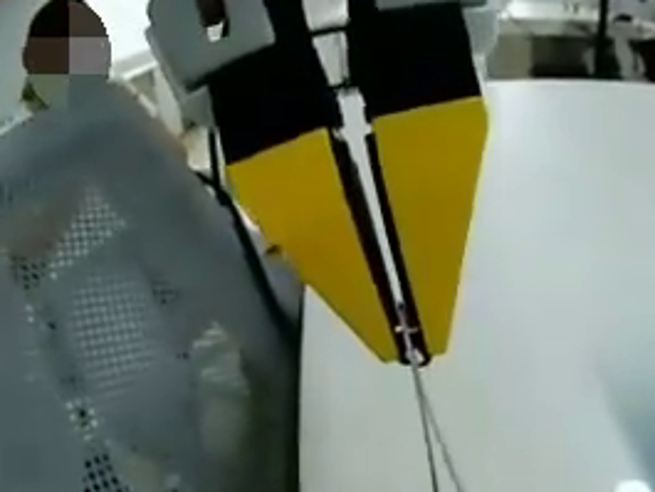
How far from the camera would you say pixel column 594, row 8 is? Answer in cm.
201.0 cm
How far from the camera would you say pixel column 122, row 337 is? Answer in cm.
17.6 cm
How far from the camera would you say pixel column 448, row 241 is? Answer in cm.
9.0 cm
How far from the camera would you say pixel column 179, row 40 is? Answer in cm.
10.4 cm
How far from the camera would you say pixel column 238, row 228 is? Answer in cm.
26.9 cm
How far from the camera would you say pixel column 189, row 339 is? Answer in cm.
20.2 cm
